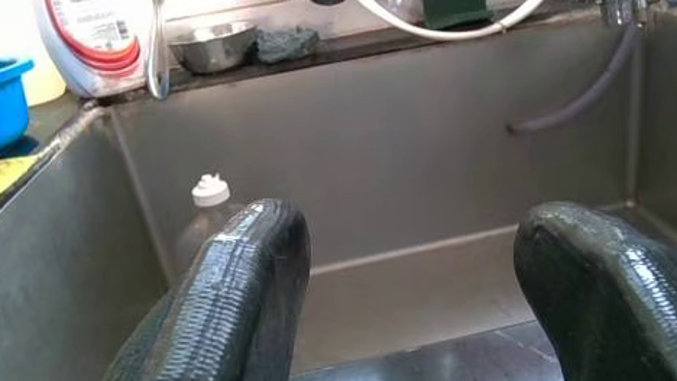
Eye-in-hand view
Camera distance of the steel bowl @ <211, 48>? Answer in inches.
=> 20.4 inches
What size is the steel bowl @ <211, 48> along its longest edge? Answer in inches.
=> 2.9 inches
